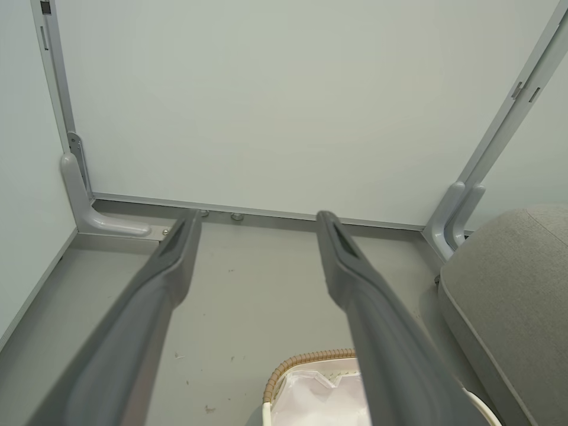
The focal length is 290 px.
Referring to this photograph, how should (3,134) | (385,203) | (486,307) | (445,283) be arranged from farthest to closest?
(385,203) > (445,283) > (486,307) > (3,134)

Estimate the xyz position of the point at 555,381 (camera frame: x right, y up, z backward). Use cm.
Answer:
(38.4, -23.8, -41.5)

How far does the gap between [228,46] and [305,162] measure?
32.1 centimetres

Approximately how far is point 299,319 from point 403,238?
0.480 meters

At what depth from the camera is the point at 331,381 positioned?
412mm

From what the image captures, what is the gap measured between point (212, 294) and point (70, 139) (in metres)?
0.505

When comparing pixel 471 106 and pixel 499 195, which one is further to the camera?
pixel 499 195

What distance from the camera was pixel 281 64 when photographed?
2.058 ft

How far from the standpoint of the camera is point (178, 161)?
726 mm

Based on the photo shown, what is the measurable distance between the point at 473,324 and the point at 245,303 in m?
0.439

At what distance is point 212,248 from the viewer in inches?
28.19

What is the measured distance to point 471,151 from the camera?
31.29 inches

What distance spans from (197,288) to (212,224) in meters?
0.228

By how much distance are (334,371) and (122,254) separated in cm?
50.3

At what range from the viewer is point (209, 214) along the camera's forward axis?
82.0 centimetres

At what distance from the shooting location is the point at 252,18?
0.572 meters

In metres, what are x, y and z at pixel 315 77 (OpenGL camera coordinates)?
(0.066, 0.293, -0.651)

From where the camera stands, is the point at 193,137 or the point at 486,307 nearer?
the point at 486,307

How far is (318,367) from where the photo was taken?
389 millimetres

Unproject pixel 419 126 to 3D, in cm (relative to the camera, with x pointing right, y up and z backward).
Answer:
(32.4, 20.7, -74.3)

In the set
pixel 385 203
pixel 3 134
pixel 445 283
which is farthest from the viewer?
pixel 385 203

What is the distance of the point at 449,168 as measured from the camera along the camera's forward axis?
81.8 centimetres

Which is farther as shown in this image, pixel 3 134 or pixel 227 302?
pixel 227 302
